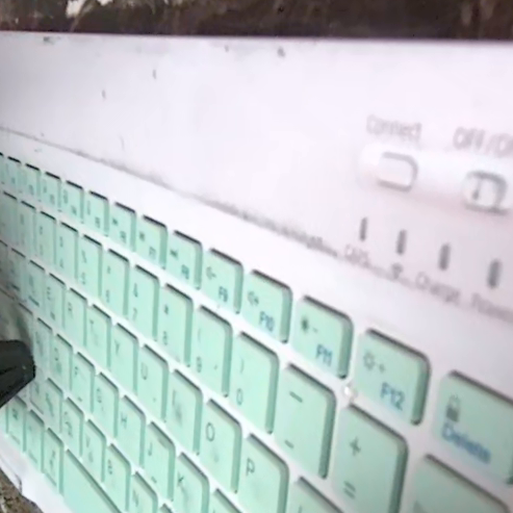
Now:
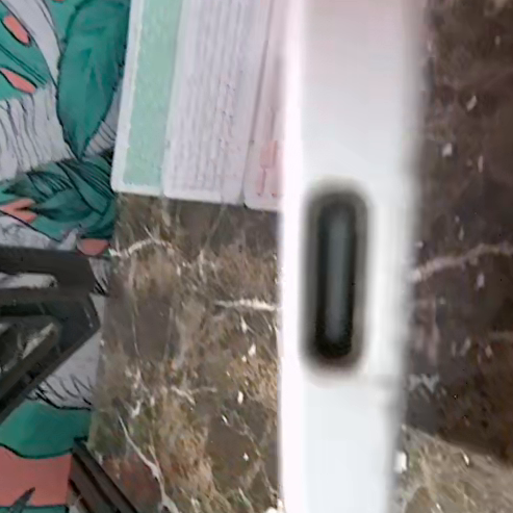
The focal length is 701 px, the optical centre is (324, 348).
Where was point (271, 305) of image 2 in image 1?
out of view
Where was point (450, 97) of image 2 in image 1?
out of view
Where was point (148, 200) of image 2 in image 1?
out of view
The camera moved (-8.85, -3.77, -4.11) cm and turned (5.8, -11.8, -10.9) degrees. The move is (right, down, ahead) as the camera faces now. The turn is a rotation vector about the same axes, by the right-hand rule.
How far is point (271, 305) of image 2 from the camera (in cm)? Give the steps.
Match in image 1: out of view, so can't triangulate
Depth ≈ 42.3 cm
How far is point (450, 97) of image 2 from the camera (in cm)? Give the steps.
Match in image 1: out of view, so can't triangulate
Depth ≈ 30.4 cm
